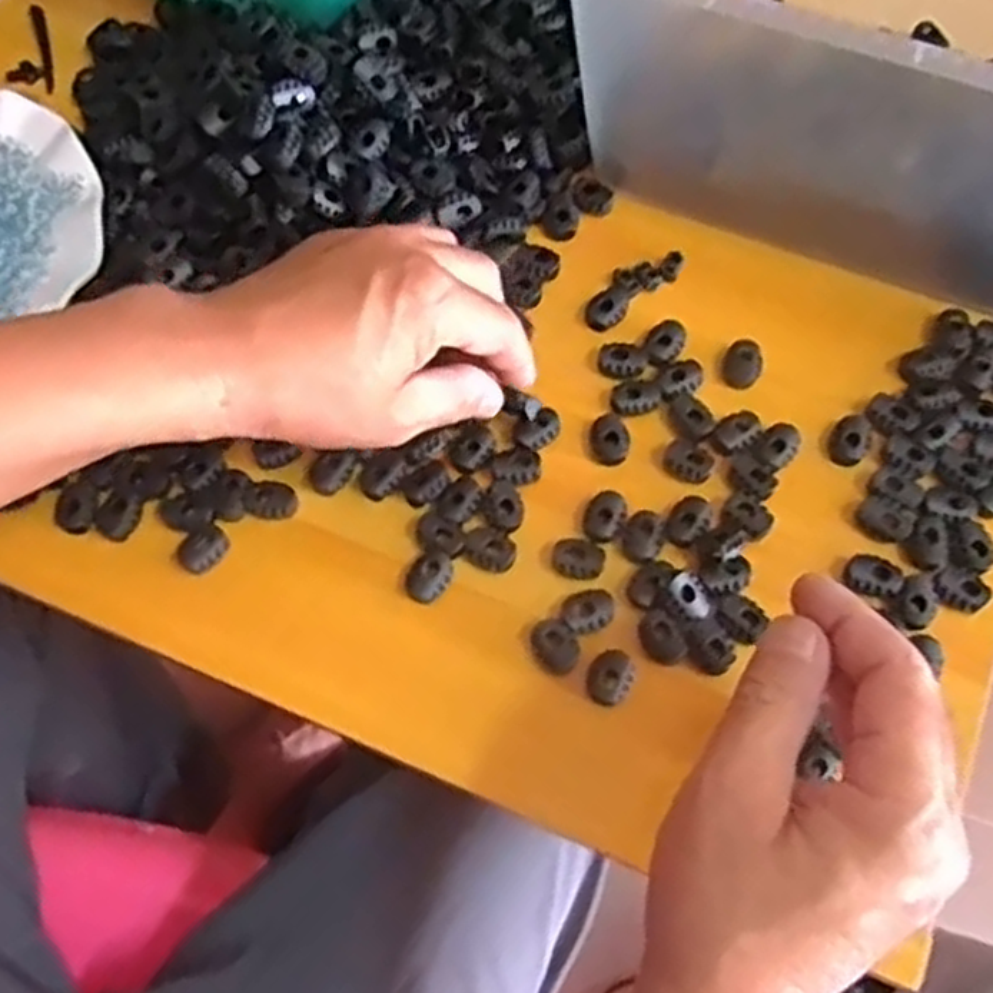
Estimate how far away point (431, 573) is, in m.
0.423
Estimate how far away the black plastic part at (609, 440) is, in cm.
45.3
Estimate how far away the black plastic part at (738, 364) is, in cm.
47.0
